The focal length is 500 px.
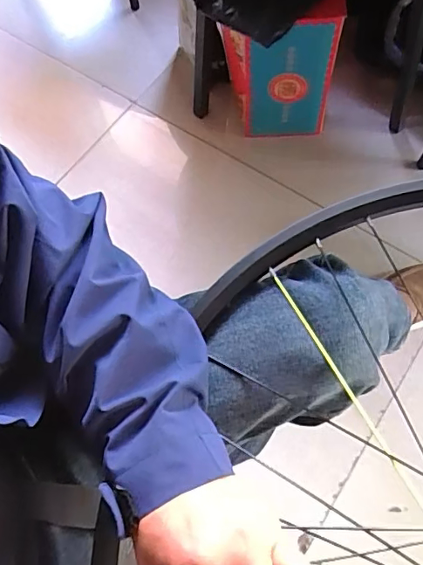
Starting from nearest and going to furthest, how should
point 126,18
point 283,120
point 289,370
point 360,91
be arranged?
point 289,370 < point 283,120 < point 360,91 < point 126,18

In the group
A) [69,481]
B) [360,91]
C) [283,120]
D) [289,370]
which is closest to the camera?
[289,370]

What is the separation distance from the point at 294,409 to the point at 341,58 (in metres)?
0.925

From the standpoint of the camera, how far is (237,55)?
0.878 meters

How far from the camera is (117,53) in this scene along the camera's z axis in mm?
1247

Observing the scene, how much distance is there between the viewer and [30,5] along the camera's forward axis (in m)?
1.420

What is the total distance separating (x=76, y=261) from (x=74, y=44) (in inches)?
45.50

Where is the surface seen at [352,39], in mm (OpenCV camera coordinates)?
(333, -571, 1141)

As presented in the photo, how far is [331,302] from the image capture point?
0.398 meters

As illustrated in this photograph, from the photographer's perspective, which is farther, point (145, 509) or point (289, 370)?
point (289, 370)

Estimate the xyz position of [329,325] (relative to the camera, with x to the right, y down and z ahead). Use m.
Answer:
(0.093, 0.033, 0.394)

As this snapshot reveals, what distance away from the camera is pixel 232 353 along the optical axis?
0.409 metres

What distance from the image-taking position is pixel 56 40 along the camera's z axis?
1446 mm

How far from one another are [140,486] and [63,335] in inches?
4.52

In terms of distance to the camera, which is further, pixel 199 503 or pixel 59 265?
pixel 59 265

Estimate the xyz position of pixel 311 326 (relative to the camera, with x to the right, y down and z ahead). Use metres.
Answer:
(0.080, 0.034, 0.397)

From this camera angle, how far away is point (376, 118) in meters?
1.036

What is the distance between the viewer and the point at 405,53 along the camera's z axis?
0.867m

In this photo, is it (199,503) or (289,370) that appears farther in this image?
(289,370)

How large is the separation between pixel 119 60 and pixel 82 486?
109.8 centimetres

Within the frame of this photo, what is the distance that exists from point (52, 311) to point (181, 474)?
5.79 inches

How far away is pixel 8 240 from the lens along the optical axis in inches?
14.08

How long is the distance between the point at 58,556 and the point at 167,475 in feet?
0.496
